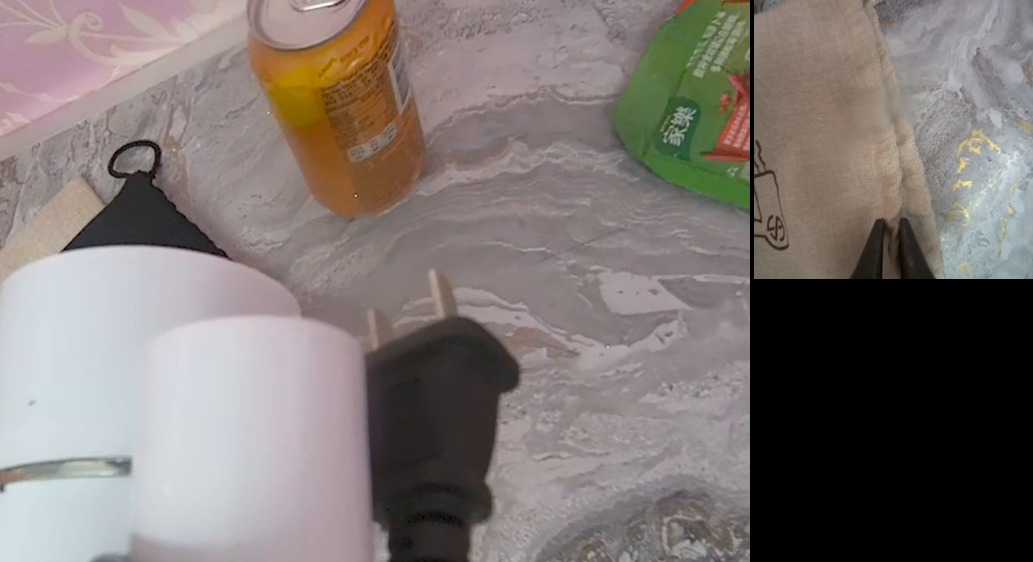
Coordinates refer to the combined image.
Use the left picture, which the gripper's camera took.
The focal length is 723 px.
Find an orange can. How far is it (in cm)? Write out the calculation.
Location: (341, 89)
Edges: (265, 94), (405, 66)
Size in the image = sqrt((405 - 265)**2 + (94 - 66)**2) = 143 px
Physical size ~ 6.0 cm
Depth = focal length * physical size / size in the image = 723 * 6.0 / 143 = 30.3 cm
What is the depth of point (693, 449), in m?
0.297
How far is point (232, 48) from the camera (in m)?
0.465
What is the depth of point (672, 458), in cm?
29.8
